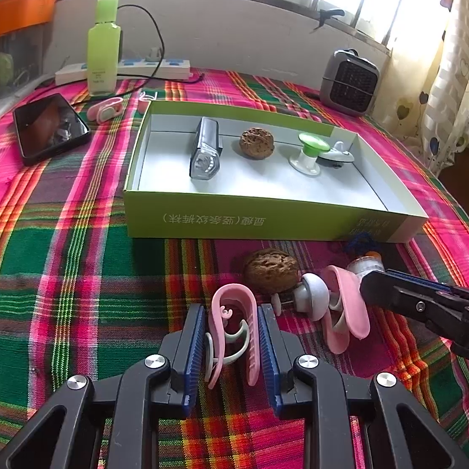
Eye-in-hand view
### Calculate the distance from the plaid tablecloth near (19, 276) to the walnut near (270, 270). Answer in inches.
Roughly 5.8 in in a straight line.

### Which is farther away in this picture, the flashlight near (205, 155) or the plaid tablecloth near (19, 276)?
The more distant is the flashlight.

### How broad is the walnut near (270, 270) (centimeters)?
Somewhere near 2.9 cm.

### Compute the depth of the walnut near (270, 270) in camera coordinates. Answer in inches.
It's 5.2 in away.

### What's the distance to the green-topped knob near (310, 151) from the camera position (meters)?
About 0.227 m from the camera.

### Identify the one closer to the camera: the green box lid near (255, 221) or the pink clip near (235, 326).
the pink clip

